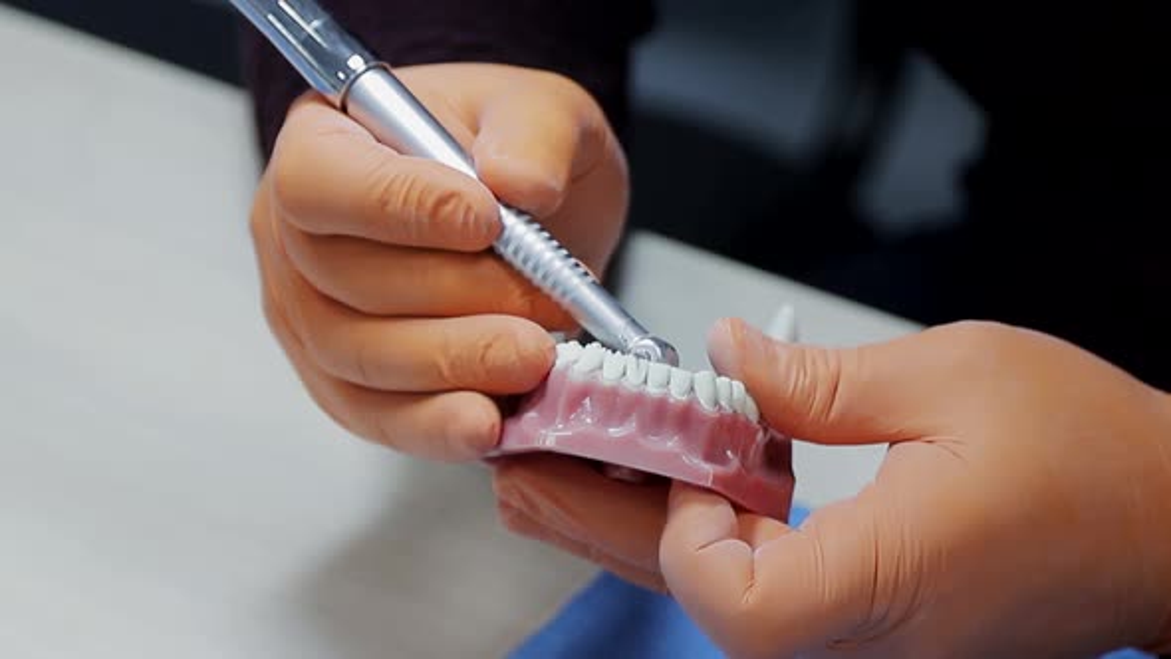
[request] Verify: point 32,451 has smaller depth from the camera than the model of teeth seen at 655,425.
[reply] No
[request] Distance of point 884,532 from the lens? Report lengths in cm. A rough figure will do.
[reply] About 53 centimetres from the camera.
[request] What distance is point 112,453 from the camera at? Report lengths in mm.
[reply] Estimated at 642 millimetres.
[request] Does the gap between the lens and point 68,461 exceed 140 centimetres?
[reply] No
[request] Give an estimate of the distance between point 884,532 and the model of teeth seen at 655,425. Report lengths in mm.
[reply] 61 millimetres or so.
